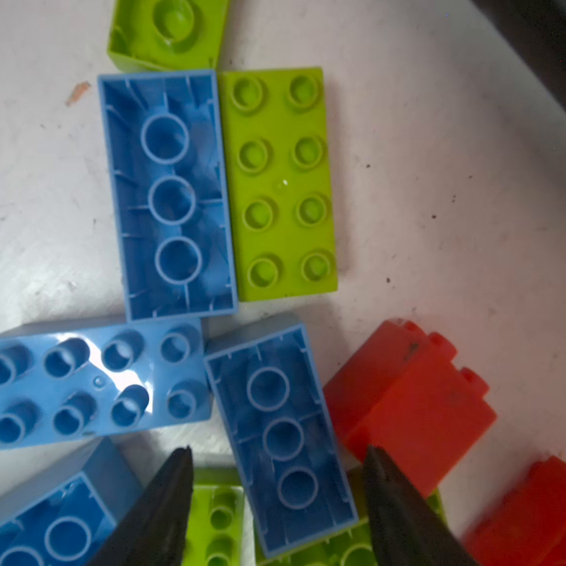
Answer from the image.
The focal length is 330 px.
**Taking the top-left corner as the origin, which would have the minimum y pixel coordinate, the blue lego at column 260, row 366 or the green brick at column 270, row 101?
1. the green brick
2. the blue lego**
1

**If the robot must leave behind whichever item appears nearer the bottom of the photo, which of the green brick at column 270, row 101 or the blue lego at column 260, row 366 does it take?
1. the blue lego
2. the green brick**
2

